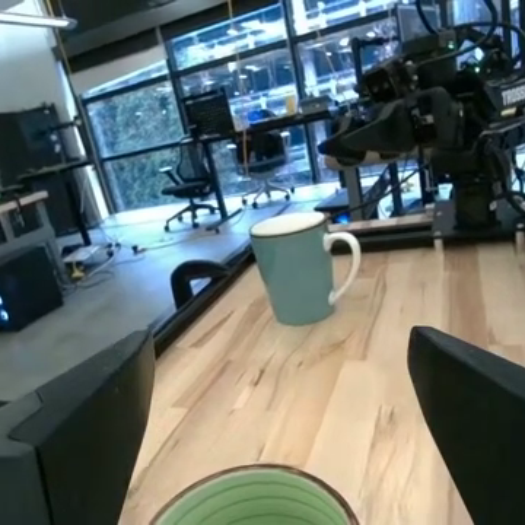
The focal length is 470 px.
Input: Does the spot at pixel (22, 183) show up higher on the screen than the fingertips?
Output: yes
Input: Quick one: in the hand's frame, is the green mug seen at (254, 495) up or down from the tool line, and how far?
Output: down 107 mm
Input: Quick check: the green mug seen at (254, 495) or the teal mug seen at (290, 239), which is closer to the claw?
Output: green mug
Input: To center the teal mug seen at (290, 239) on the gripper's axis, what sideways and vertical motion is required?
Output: right 50 mm, then down 94 mm
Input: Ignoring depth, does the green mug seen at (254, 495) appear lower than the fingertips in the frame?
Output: yes
